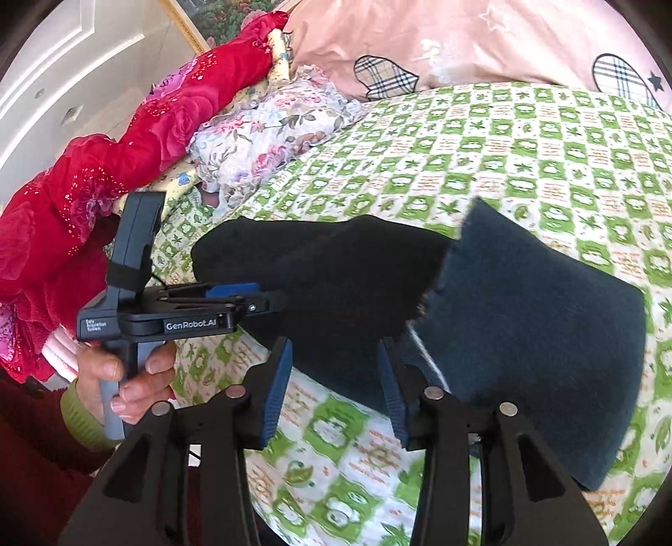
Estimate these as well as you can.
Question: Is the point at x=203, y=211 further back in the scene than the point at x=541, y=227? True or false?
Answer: True

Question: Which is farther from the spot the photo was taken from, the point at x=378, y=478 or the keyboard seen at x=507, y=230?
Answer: I don't see any keyboard in this image.

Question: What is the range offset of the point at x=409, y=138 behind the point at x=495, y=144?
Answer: 3.8 inches

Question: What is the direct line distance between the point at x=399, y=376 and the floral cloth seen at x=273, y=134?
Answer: 23.9 inches

